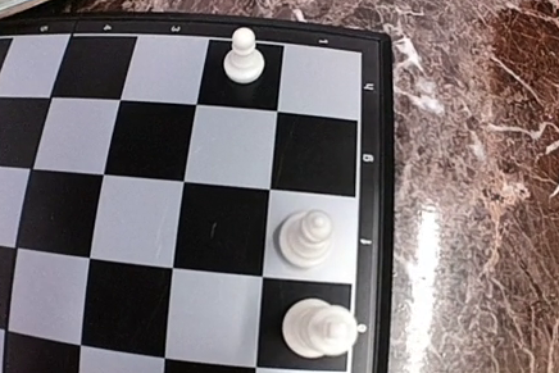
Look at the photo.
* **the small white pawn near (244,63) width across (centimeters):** 1.4
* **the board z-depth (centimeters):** 15.2
